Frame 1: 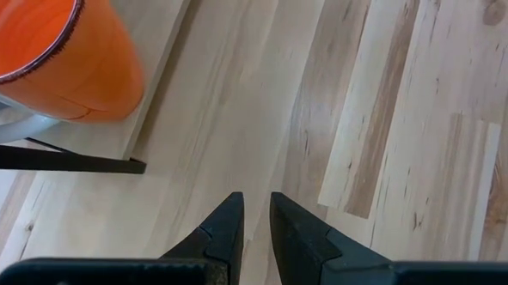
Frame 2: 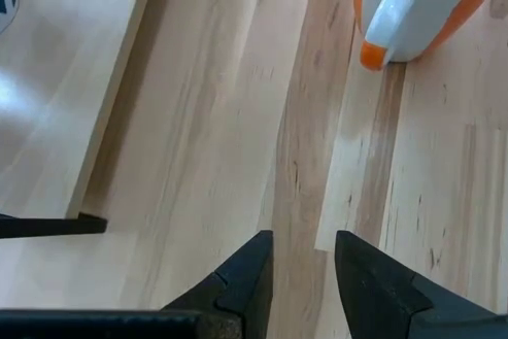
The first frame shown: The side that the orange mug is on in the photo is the left.
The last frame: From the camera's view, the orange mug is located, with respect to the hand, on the right.
